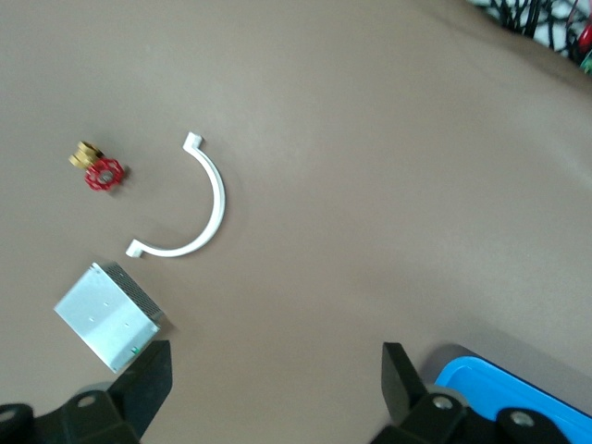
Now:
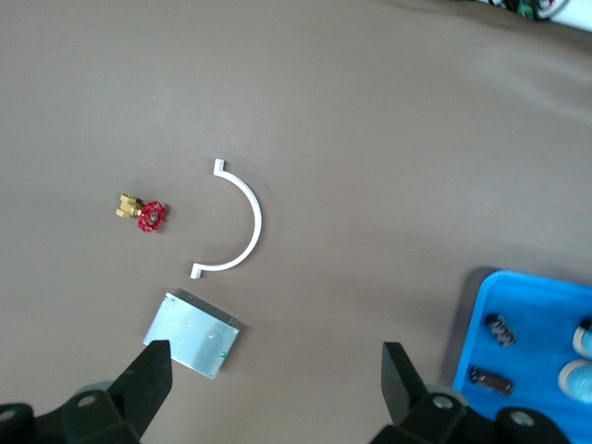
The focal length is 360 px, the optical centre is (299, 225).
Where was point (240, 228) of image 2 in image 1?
[197, 217]
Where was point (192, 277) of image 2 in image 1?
[129, 254]
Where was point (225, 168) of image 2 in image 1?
[200, 147]
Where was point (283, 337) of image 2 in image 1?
[208, 351]
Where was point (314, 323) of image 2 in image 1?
[246, 346]
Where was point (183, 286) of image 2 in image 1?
[118, 260]
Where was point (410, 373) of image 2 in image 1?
on the gripper
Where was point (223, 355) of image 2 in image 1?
[134, 350]
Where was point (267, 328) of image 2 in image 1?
[194, 336]
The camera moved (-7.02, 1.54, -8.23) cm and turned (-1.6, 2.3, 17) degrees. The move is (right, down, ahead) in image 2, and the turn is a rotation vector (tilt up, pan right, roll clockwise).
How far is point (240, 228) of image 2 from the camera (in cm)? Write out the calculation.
Match in image 1: (197, 217)
Lens distortion: small
Without the rotation = (197, 217) rotated by (1.6, -2.3, -17) degrees = (182, 240)
Shift in x = 182 - 240 = -58 px
Pixels from centre = 182 - 299 = -117 px
Depth = (focal length × move right - pixels from centre × move ahead) / shift = (360 × (-7.02) - (-117) × (-8.23)) / (-58) = (-2527.2 - 962.91) / (-58) = -3490.11 / (-58) = 60.2 cm
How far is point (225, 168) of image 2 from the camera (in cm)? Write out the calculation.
Match in image 1: (200, 147)
Lens distortion: small
Without the rotation = (200, 147) rotated by (1.6, -2.3, -17) degrees = (163, 171)
Shift in x = 163 - 225 = -62 px
Pixels from centre = 163 - 299 = -136 px
Depth = (focal length × move right - pixels from centre × move ahead) / shift = (360 × (-7.02) - (-136) × (-8.23)) / (-62) = (-2527.2 - 1119.28) / (-62) = -3646.48 / (-62) = 58.8 cm
